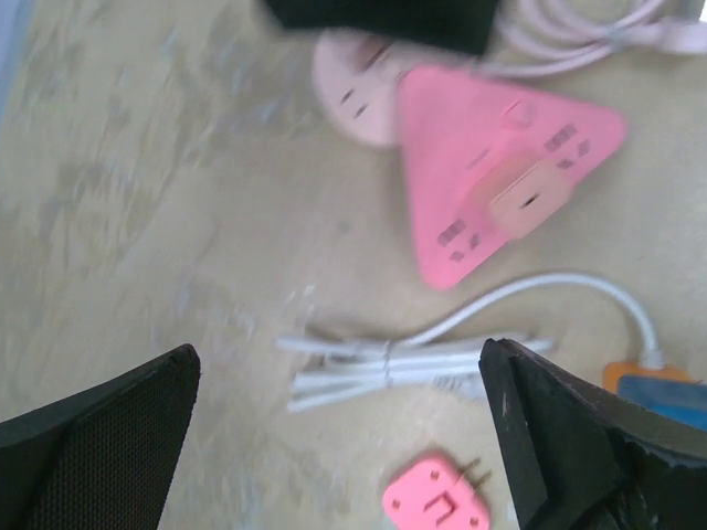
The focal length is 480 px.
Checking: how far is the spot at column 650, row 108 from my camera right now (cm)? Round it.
Close to 29 centimetres.

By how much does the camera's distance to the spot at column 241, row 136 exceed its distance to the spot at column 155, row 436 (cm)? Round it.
by 25 centimetres

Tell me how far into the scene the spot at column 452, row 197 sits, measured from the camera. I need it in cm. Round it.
Maybe 28 centimetres.

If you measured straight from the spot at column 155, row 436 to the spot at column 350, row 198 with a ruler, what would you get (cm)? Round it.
It comes to 25 centimetres.

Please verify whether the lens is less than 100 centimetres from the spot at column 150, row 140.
Yes.

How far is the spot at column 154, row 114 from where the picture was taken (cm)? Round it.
The depth is 39 centimetres.

